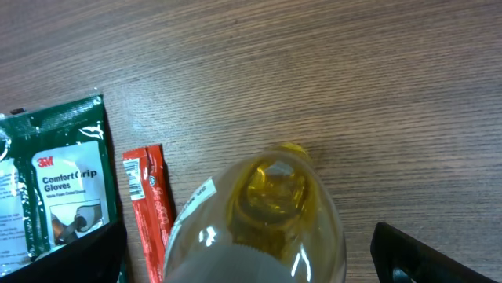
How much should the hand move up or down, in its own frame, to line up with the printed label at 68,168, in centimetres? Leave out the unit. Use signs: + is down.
+4

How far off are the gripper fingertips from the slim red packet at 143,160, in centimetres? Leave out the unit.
14

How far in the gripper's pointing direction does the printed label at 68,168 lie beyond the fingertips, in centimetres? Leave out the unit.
11

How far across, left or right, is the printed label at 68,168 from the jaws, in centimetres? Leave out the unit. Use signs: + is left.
+15

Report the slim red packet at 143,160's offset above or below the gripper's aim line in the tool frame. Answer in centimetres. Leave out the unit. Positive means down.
+3

